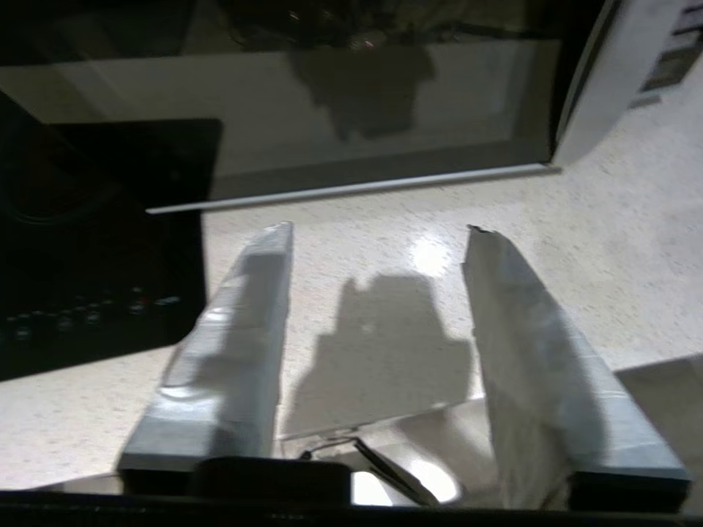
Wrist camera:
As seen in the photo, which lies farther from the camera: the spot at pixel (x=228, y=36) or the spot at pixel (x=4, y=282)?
the spot at pixel (x=4, y=282)
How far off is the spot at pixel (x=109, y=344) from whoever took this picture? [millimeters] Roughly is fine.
420 millimeters
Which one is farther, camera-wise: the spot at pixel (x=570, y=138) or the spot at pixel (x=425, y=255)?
the spot at pixel (x=425, y=255)
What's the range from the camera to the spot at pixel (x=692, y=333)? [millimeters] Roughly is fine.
353 millimeters
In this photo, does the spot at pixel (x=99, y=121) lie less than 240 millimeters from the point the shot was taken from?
nope
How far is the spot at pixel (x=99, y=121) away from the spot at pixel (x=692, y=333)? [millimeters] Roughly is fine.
449 millimeters
